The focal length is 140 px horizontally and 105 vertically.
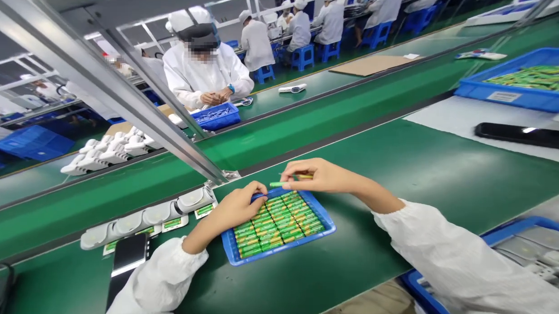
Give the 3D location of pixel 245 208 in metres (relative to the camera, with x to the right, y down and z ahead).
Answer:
(-0.066, 0.130, 0.261)

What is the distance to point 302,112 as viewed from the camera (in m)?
0.679

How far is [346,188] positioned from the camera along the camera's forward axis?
262 mm

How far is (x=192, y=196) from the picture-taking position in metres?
0.312

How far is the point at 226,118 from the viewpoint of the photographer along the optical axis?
63.4 cm

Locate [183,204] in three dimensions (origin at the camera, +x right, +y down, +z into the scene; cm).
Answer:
(-22.9, 15.2, 30.2)

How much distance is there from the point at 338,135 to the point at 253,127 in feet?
1.101

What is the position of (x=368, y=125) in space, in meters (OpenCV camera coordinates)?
(0.306, -0.147, 0.577)

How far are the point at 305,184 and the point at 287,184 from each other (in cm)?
3.1

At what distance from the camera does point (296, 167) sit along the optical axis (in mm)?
278

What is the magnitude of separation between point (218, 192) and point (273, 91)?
0.878 meters

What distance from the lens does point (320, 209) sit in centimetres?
28.9

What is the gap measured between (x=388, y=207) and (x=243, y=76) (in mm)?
1096

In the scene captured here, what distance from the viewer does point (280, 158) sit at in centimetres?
49.5

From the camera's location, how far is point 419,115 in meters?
0.580

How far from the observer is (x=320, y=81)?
3.006ft
